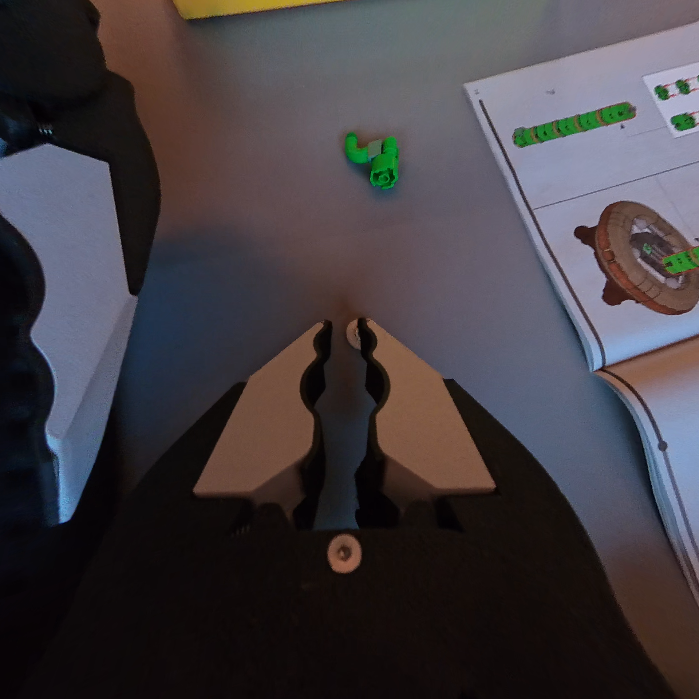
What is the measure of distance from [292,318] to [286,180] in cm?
8.6

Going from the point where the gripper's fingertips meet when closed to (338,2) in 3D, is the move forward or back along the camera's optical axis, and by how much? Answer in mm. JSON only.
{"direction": "forward", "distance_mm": 46}

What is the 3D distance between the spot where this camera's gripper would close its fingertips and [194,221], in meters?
0.110

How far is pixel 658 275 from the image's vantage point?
0.547ft

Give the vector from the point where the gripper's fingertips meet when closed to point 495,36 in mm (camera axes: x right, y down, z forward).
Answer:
(100, -197, 44)

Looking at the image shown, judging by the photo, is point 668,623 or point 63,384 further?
point 668,623

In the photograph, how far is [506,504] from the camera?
0.061 meters

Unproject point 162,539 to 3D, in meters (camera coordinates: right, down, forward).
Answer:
(-0.036, 0.036, 0.056)

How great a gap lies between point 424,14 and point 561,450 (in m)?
0.290

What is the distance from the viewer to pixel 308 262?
16.9cm

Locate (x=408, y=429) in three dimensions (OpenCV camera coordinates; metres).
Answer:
(0.016, 0.021, 0.079)

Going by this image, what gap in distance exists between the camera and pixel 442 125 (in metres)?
0.185

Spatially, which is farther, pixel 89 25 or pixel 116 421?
pixel 116 421

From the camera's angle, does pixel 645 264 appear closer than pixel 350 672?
No

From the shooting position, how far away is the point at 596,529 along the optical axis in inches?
5.81

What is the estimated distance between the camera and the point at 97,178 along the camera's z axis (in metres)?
0.086

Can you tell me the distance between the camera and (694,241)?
6.74 inches

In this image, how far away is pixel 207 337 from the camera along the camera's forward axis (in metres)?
0.161

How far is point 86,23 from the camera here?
0.283 feet

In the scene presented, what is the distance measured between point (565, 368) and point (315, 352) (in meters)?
0.142

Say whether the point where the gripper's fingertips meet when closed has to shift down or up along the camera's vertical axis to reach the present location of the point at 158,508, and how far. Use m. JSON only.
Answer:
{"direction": "down", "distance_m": 0.046}

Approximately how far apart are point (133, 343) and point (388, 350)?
0.141 m

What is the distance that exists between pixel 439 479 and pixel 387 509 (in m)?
0.096

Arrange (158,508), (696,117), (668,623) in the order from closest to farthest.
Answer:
1. (158,508)
2. (668,623)
3. (696,117)

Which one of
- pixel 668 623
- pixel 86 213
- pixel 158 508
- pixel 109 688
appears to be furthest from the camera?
pixel 668 623

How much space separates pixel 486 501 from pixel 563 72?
275 millimetres

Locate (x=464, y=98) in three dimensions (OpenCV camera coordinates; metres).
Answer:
(0.074, -0.162, 0.189)
